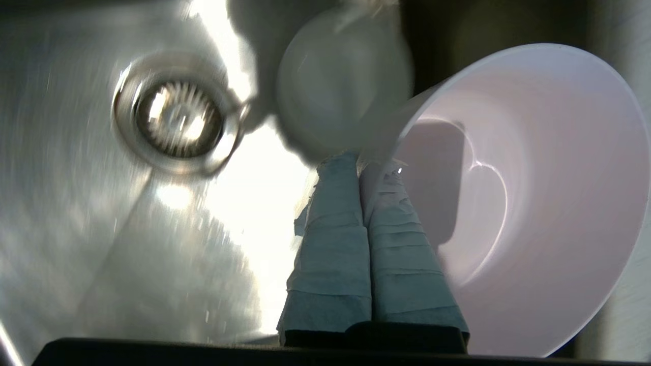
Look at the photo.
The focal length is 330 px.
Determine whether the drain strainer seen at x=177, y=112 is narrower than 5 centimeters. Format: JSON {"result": false}
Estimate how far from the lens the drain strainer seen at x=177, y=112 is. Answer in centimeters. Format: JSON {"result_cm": 32.2}
